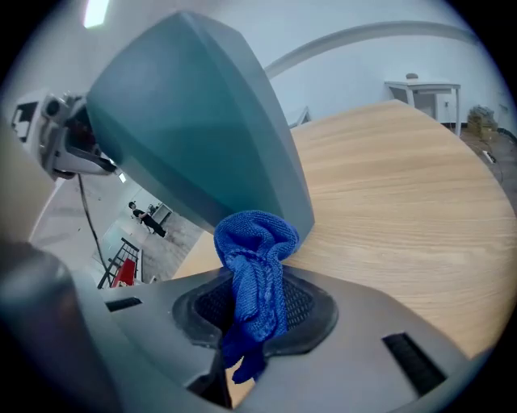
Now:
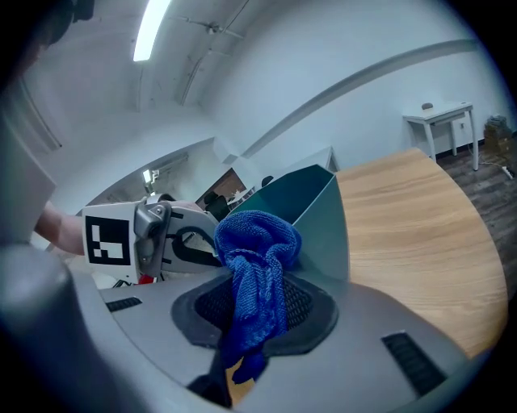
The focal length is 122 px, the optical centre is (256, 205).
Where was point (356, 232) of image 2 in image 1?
[329, 165]
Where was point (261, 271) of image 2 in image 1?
on the gripper
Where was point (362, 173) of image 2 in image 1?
[336, 118]
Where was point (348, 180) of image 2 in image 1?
[321, 125]
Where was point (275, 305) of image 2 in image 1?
on the gripper
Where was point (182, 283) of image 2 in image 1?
on the gripper
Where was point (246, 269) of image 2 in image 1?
on the gripper
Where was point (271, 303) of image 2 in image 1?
on the gripper
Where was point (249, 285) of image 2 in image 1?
on the gripper
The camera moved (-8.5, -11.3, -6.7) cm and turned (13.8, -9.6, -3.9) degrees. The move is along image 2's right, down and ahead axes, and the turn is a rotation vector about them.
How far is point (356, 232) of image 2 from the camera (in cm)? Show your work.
In image 1: (329, 165)
Lens distortion: too large to triangulate
Estimated depth ≈ 33.3 cm
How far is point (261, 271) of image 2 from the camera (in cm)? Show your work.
In image 1: it moves with the camera, so can't triangulate
Estimated depth ≈ 8.0 cm
